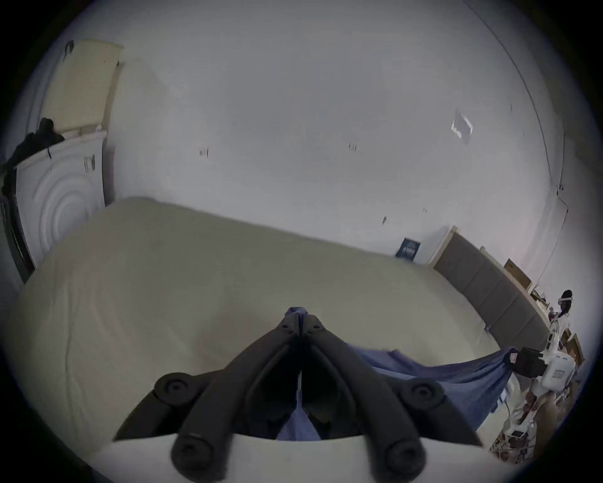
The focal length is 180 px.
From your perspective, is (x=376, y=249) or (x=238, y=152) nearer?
(x=238, y=152)

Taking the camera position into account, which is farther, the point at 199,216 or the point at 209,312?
the point at 199,216

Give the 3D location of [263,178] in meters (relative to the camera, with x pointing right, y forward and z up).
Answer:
(-0.170, 0.756, 0.288)

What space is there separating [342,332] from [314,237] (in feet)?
1.769

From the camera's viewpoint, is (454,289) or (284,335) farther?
(454,289)

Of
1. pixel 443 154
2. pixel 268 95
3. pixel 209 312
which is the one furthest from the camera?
pixel 443 154

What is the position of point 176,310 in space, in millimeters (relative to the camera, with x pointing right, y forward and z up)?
(-286, 324, -155)

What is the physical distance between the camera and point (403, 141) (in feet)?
2.341

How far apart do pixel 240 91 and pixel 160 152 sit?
0.471 meters

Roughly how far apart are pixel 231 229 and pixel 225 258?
0.202m

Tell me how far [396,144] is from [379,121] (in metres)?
0.145

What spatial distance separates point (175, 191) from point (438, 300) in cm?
143.3

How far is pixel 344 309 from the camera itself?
1.677 feet

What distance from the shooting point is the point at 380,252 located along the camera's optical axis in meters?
1.058

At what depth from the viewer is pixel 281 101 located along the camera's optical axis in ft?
1.932

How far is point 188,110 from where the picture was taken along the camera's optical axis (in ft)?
1.764

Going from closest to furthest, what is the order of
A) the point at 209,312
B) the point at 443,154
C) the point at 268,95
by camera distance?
the point at 209,312 < the point at 268,95 < the point at 443,154

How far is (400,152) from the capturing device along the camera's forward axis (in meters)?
0.744

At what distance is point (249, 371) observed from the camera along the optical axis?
0.056 meters

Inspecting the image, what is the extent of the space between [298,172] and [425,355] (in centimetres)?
86.7

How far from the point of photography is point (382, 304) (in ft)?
1.903

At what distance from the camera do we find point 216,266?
0.496 m

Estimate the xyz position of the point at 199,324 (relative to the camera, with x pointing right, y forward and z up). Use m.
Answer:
(-0.222, 0.321, -0.180)
